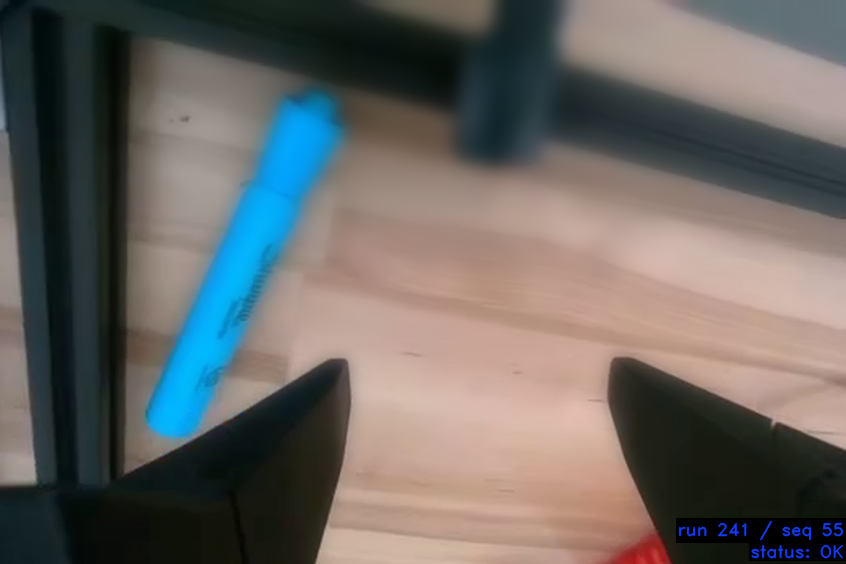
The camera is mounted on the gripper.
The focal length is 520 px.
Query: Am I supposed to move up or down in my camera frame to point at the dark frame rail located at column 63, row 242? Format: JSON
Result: {"answer": "up"}
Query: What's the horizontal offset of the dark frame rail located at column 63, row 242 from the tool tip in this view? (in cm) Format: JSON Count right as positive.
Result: {"right_cm": -11.5}
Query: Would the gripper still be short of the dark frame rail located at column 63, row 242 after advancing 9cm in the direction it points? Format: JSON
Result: {"answer": false}
